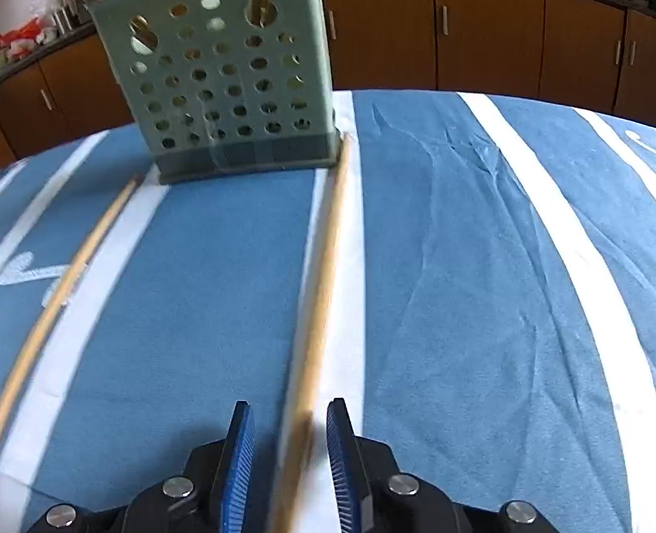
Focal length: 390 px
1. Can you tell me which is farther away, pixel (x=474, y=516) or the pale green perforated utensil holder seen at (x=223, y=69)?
The pale green perforated utensil holder seen at (x=223, y=69)
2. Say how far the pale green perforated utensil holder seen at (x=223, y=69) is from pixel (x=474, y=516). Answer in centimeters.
24 centimeters
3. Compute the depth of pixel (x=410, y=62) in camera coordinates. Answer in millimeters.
1240 millimeters
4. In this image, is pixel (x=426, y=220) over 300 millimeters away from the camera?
No
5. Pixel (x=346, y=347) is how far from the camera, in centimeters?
15 centimeters
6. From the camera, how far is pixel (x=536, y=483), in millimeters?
104 millimeters
